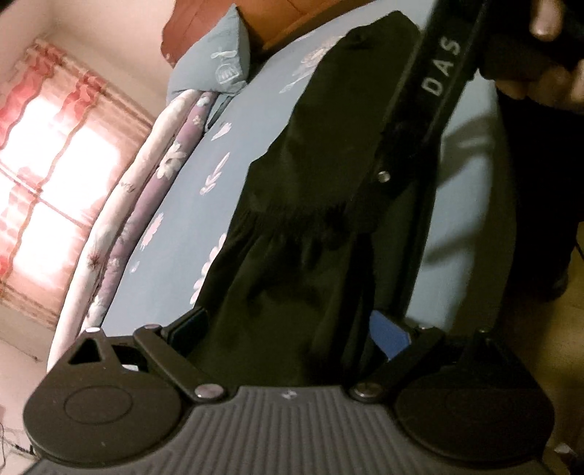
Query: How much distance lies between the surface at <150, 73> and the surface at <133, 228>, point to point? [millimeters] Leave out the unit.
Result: 1903
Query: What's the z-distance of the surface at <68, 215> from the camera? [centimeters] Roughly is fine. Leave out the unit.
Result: 179
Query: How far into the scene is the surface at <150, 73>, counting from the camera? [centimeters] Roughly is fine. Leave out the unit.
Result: 187
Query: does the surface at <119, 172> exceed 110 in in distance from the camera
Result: No
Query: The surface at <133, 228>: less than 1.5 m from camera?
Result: Yes
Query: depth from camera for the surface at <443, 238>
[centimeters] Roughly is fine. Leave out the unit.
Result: 14
